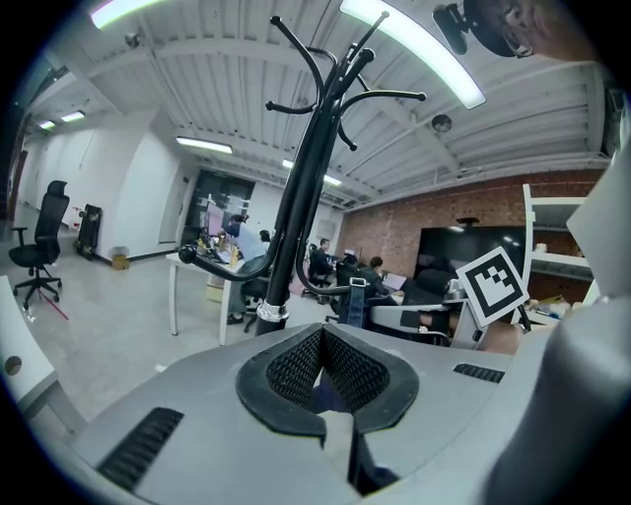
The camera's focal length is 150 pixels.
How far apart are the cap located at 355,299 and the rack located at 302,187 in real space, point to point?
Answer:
0.18 m
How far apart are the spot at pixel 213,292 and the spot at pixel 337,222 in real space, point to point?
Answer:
3.97 m
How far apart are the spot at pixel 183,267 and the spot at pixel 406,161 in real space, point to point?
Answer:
4.83 m
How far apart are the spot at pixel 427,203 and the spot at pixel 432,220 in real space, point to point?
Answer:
0.34 m
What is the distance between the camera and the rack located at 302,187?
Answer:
0.21 m
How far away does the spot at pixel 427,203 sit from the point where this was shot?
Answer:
2.17 m
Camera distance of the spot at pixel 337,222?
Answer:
4.82 m
